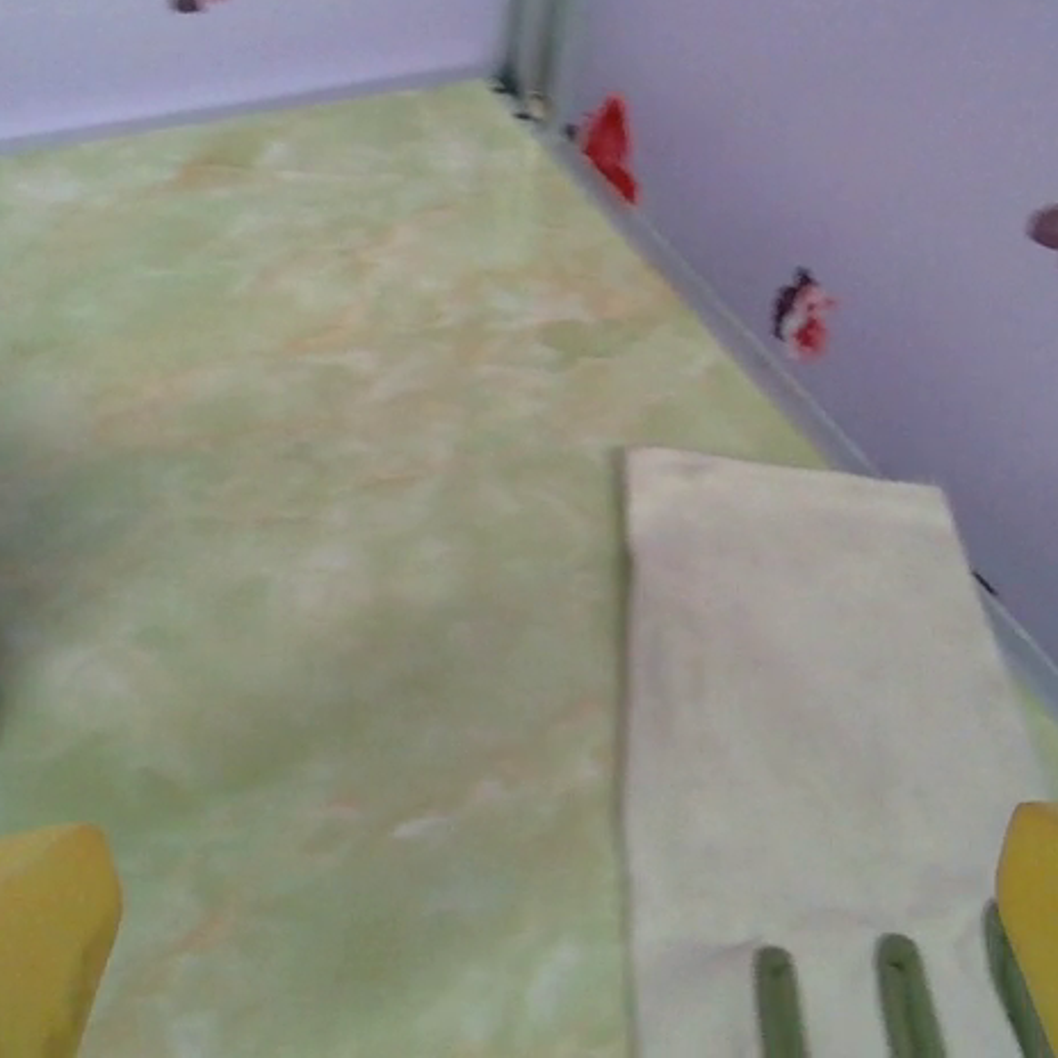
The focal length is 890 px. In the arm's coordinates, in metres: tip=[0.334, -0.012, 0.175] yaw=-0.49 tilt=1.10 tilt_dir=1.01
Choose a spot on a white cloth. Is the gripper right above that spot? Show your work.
White cloth: pixel (831, 760)
Spot straight below the gripper: (482, 1055)
Error right in the picture ≈ 0.105 m
Error up in the picture ≈ 0.077 m
Picture right, in the arm's axes = (cos(yaw), sin(yaw)) = (cos(-0.49), sin(-0.49)) = (0.882, -0.471)
Picture up, in the arm's axes = (-sin(yaw), cos(yaw)) = (0.471, 0.882)
Move = error right × picture right + error up × picture up = 0.105 × (0.882, -0.471) + 0.077 × (0.471, 0.882) = (0.129, 0.018) m
New position = tip + move = (0.334, -0.012) + (0.129, 0.018) = (0.463, 0.006) m
Length of the move = √(0.129² + 0.018²) = 0.130 m
Lined up (within 0.02 m)? 0.130 ≥ 0.02, so no
